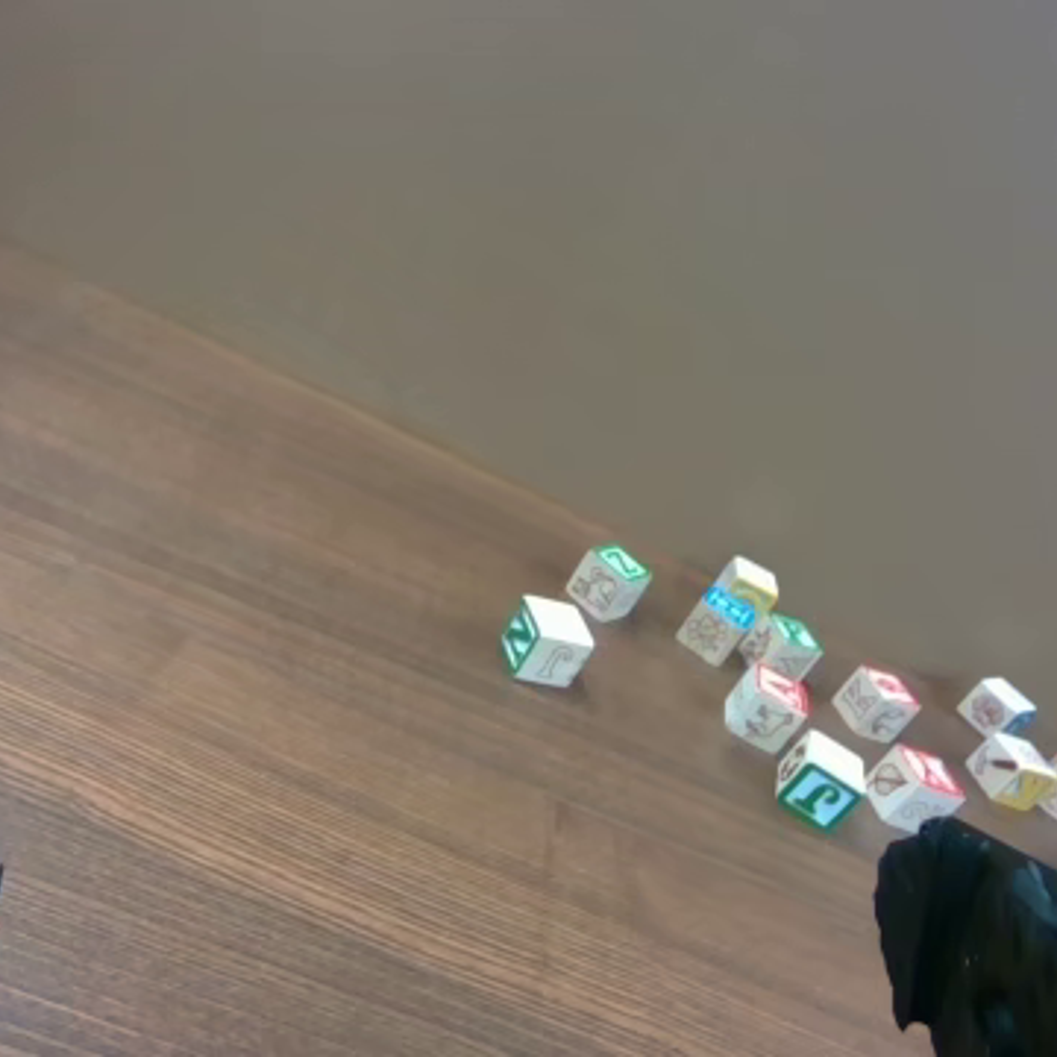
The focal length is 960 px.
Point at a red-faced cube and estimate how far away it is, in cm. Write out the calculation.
Location: (876, 703)
Edge pixels: (850, 679), (899, 729)
Size in the image = √((899 - 850)² + (729 - 679)²) = 70 px
Real size ≈ 3.8 cm
Depth = focal length · real size / size in the image = 960 · 3.8 / 70 = 52.1 cm
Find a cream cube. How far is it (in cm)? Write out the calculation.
Location: (914, 794)
Edge pixels: (883, 819), (941, 761)
Size in the image = √((941 - 883)² + (819 - 761)²) = 82 px
Real size ≈ 4.3 cm
Depth = focal length · real size / size in the image = 960 · 4.3 / 82 = 50.3 cm
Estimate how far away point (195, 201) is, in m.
0.586
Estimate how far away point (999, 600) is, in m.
0.634
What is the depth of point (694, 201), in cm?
54.9
